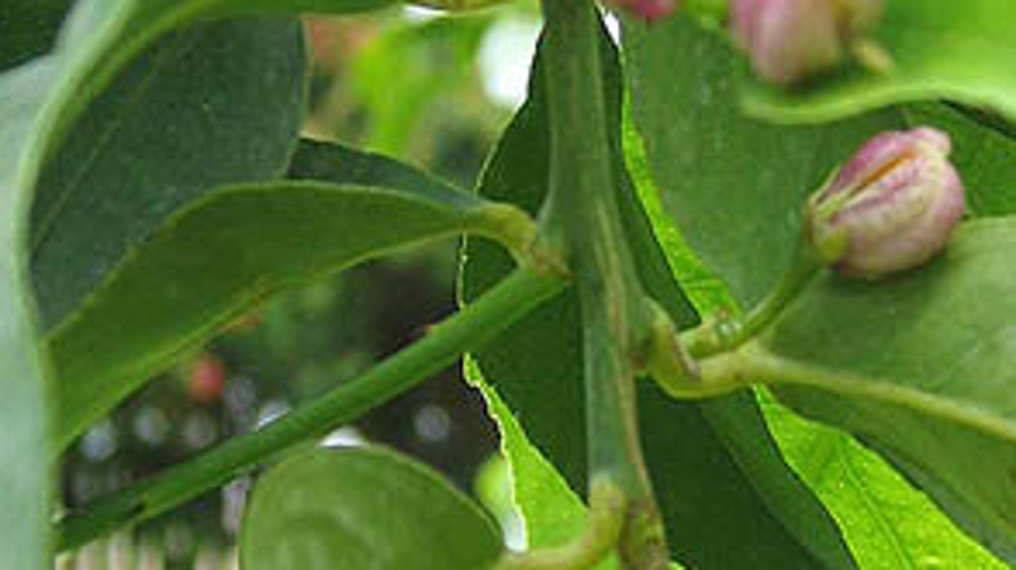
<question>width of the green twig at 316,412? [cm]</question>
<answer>0.4 cm</answer>
